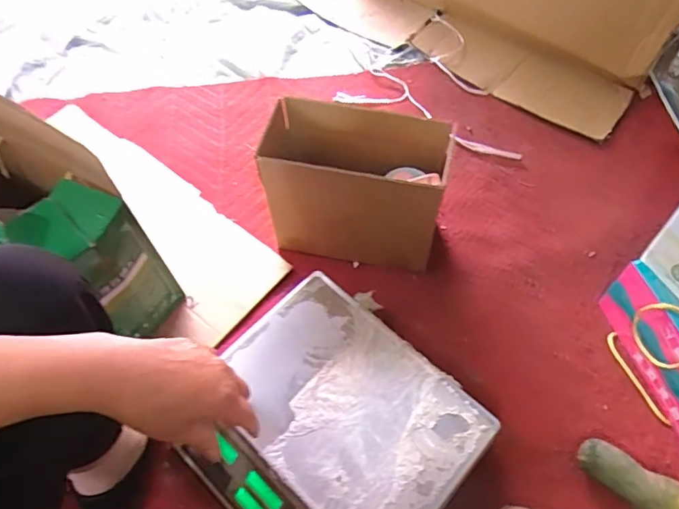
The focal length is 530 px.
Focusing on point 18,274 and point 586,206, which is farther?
point 586,206

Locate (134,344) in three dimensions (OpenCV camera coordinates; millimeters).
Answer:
(-144, 63, 386)

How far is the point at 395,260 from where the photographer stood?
35.09 inches

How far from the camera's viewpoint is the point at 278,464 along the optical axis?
650 mm

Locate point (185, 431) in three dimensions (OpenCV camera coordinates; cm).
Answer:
(-11.2, 13.0, 40.0)

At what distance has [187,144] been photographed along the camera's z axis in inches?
43.33

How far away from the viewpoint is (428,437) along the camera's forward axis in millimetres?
657

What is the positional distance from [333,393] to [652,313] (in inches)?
17.99

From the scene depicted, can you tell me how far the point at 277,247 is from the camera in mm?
936

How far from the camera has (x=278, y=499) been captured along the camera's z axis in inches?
26.23

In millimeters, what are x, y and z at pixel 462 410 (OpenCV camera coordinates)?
(158, 199, 667)

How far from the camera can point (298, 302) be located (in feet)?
2.501

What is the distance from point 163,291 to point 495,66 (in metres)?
0.852

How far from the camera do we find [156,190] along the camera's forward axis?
1.029 m

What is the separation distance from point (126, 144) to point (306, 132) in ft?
1.497

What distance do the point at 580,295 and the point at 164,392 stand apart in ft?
2.341

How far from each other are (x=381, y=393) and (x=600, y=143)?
72.5 cm

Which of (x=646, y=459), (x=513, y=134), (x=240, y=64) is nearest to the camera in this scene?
(x=646, y=459)

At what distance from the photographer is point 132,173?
1.059 meters

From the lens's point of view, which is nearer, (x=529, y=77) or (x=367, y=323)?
(x=367, y=323)

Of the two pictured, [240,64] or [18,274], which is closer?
[18,274]

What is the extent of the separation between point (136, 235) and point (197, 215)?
27.9 cm

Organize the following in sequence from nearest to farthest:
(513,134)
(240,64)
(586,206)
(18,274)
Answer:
(18,274)
(586,206)
(513,134)
(240,64)
